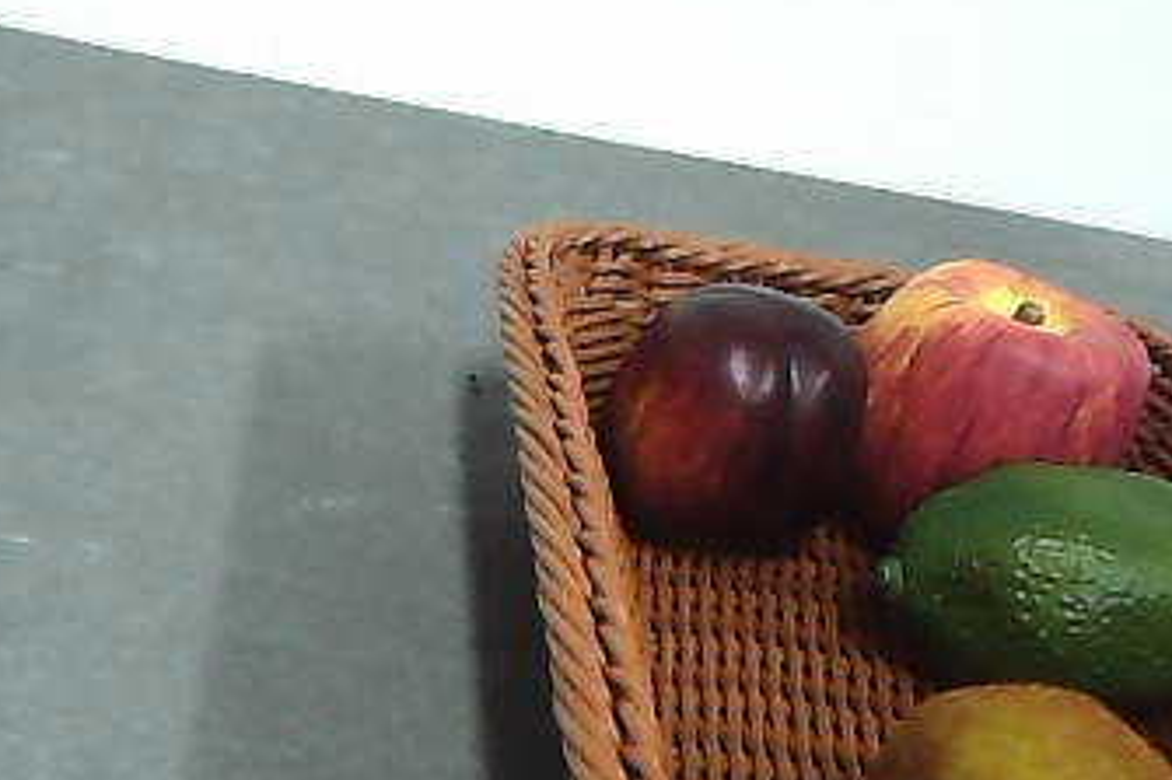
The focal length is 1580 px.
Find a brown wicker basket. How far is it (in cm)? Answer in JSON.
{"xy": [617, 743], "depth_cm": 24.9}
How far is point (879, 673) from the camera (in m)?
0.372
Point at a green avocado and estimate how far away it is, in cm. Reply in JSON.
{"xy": [1079, 578], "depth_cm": 34.0}
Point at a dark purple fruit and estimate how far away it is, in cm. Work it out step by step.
Position in the image: (729, 410)
Edge pixels: (717, 546), (751, 290)
Span in pixels = sqrt((751 - 717)^2 + (546 - 290)^2) = 258 px
True span ≈ 6.3 cm
Distance from the camera = focal length * true span / span in pixels = 1580 * 6.3 / 258 = 38.6 cm
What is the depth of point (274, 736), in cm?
32.8
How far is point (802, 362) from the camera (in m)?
0.377
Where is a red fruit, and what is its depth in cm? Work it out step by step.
Position in the image: (1002, 379)
Edge pixels: (863, 412), (1135, 333)
Span in pixels = sqrt((1135 - 863)^2 + (412 - 333)^2) = 283 px
True span ≈ 6.7 cm
Distance from the camera = focal length * true span / span in pixels = 1580 * 6.7 / 283 = 37.4 cm
